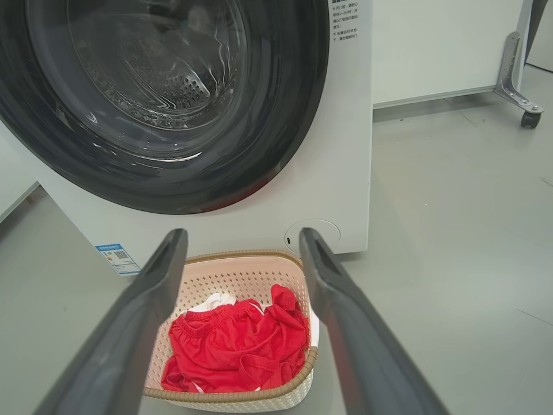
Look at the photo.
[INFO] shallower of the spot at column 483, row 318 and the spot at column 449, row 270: the spot at column 483, row 318
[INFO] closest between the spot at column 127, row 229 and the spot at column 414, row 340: the spot at column 414, row 340
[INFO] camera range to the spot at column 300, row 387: 14 inches
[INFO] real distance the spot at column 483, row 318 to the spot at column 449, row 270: 4 inches
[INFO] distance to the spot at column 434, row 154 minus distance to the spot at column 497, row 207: 9 inches
